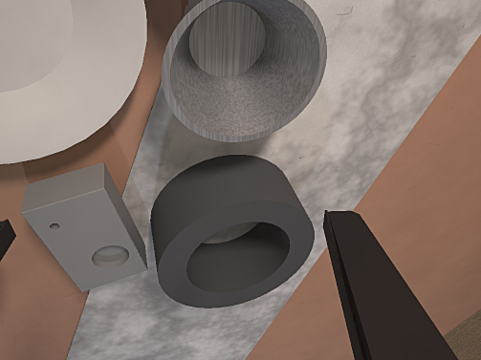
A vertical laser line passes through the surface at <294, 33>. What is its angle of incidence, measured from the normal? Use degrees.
68 deg
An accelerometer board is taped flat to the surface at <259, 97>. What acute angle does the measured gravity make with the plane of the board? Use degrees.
22 deg
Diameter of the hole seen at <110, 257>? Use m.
0.024 m
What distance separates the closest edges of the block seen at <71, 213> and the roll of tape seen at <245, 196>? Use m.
0.009 m
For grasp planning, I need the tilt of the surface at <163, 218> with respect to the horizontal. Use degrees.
90 deg
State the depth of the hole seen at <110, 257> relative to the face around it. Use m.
0.006 m
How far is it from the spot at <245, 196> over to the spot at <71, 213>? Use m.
0.106 m
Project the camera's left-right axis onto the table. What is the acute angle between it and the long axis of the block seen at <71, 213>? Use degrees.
81 deg
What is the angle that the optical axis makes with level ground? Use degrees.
45 deg
